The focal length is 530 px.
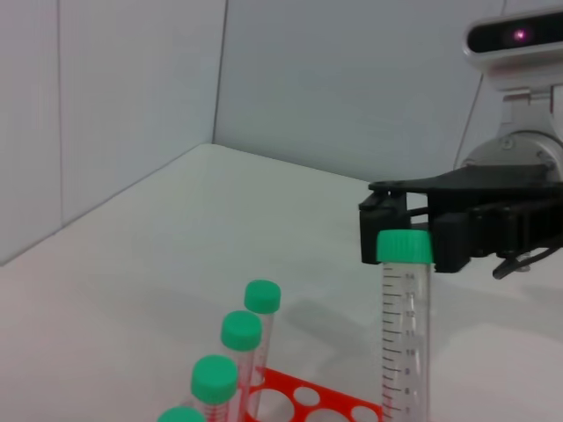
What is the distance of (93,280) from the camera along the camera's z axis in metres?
0.487

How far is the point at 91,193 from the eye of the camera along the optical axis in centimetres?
59.5

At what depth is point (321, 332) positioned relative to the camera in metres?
0.475

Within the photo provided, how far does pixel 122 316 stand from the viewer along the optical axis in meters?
0.450

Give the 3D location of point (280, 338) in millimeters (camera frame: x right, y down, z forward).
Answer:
(4, 107, 459)

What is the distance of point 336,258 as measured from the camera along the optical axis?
0.601 meters

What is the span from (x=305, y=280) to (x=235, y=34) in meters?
0.447

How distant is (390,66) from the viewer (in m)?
0.778

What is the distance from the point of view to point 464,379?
0.451 metres

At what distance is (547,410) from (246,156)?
1.815 feet

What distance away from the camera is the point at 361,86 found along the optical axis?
2.623 ft

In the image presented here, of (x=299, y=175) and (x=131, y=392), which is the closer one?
(x=131, y=392)

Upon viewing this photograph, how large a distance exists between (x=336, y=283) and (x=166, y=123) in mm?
329

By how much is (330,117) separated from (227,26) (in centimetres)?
20.8

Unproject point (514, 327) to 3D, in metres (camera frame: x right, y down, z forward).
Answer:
(0.236, 0.113, 0.535)

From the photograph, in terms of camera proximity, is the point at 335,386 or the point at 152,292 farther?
the point at 152,292

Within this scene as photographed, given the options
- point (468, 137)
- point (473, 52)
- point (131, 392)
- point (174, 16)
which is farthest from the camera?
point (468, 137)

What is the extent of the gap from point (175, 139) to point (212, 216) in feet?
0.571

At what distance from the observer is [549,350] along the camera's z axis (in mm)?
510

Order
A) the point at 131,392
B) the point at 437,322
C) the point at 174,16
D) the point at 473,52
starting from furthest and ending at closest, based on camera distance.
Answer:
the point at 174,16, the point at 437,322, the point at 131,392, the point at 473,52

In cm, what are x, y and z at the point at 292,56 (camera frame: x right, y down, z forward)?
(2.6, -23.7, 81.0)

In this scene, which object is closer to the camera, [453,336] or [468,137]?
[453,336]

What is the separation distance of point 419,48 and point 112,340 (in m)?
0.577
